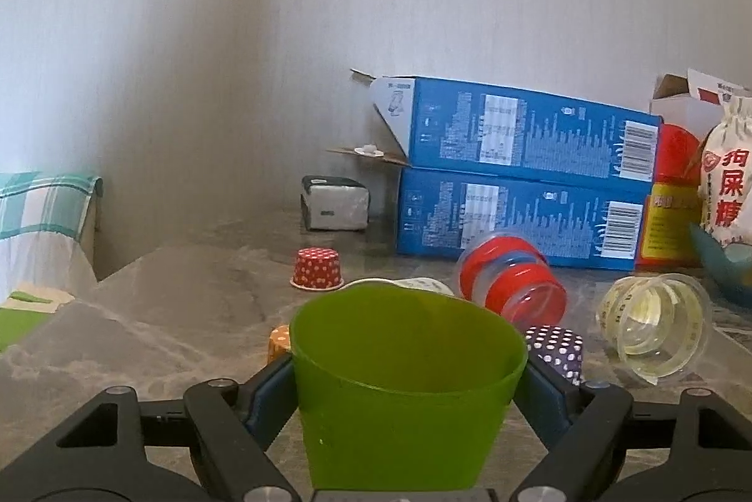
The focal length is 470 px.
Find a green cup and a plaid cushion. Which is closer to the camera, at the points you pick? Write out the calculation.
Green cup: at (404, 377), depth ≈ 16.1 cm
Plaid cushion: at (29, 199), depth ≈ 65.7 cm
Compare the depths: 16.1 < 65.7
Closer: green cup
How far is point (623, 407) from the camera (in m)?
0.084
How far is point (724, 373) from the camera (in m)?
0.284
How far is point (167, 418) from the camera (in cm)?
8.4
